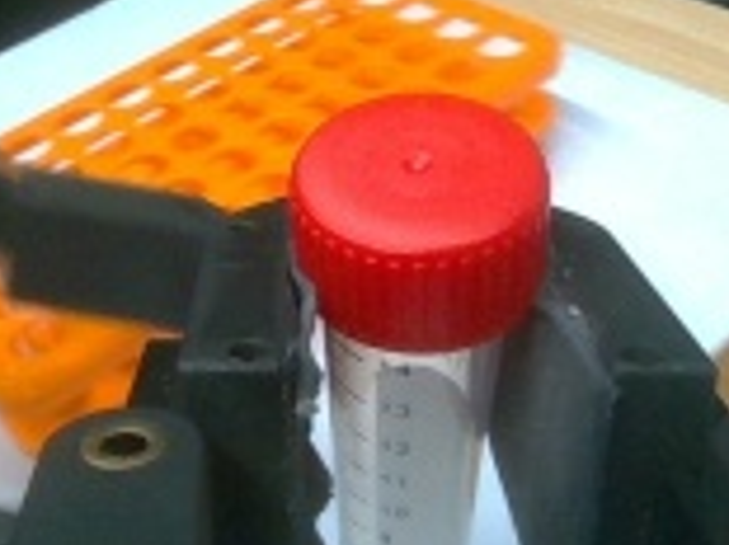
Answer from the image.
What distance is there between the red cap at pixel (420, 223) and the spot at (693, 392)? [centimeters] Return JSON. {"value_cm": 2.2}
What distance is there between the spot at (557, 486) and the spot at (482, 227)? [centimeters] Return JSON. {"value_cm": 2.3}
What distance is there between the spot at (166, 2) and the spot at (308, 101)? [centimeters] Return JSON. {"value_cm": 21.0}
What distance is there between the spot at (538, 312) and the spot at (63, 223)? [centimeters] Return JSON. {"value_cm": 9.5}
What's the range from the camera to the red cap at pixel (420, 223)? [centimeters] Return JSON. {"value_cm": 7.3}
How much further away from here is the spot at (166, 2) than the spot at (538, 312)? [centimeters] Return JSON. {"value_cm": 45.8}
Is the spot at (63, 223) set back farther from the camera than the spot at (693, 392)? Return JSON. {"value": true}
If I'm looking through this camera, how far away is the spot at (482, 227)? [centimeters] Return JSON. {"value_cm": 7.3}
